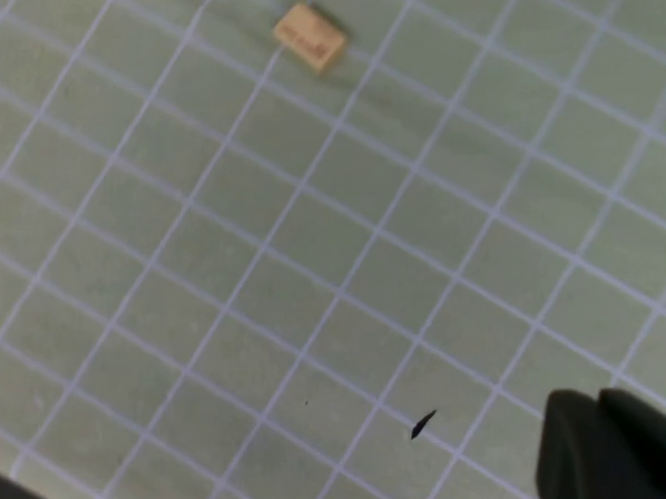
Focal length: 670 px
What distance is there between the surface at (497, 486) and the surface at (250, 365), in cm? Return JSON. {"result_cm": 15.0}
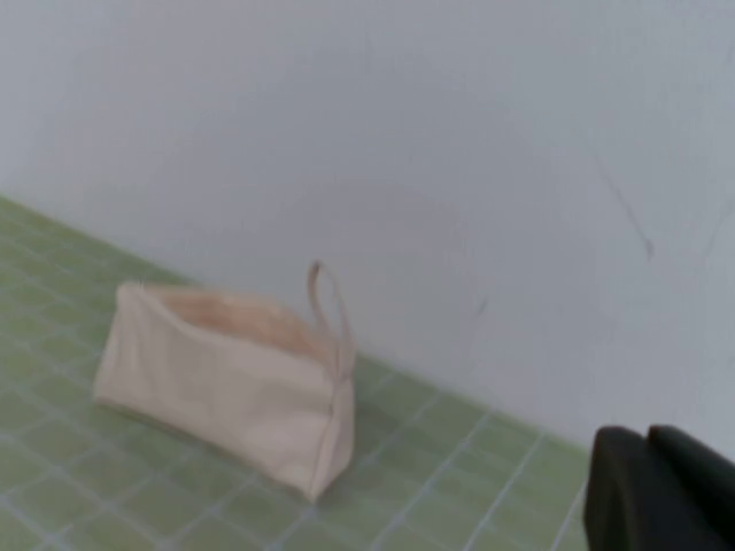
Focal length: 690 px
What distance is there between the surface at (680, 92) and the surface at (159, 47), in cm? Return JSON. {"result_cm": 45.4}
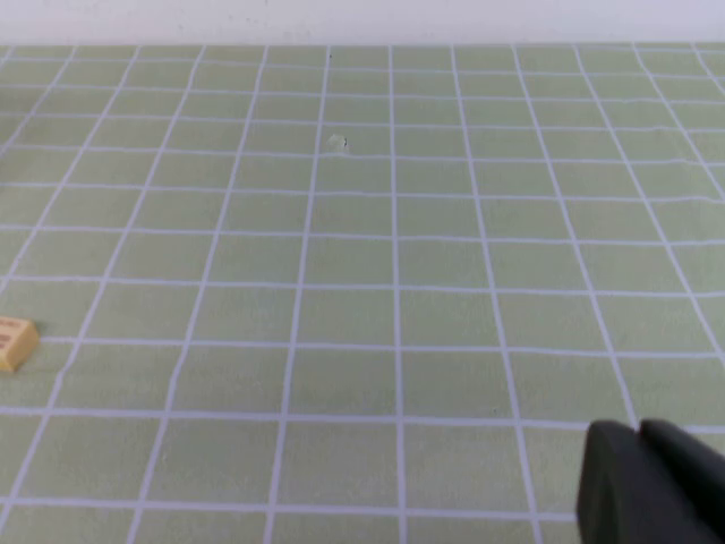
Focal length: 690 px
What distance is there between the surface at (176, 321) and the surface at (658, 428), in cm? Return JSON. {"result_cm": 26.8}
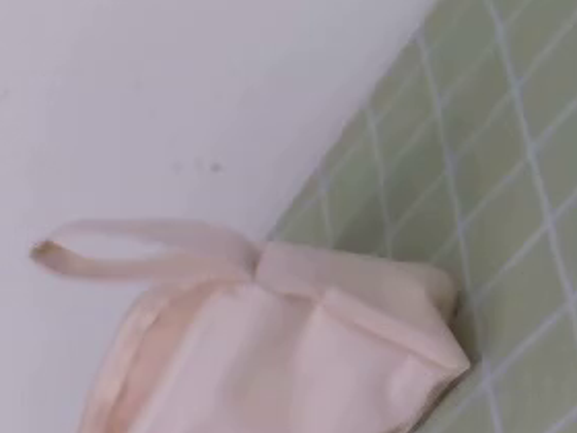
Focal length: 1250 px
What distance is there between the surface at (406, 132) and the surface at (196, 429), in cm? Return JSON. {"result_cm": 20.0}
